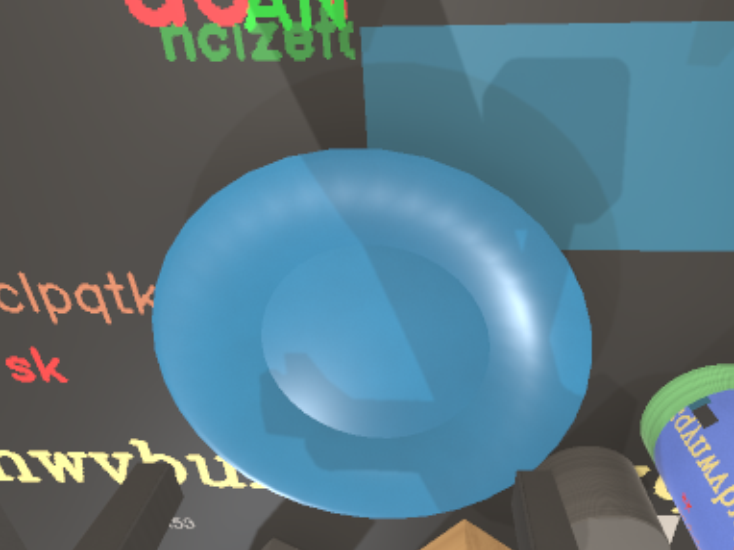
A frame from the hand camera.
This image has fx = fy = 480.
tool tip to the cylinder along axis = 3 cm
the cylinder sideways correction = 9 cm right
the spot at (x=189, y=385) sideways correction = 7 cm left
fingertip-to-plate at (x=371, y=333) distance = 7 cm
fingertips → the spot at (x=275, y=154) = 11 cm
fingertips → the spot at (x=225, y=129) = 12 cm
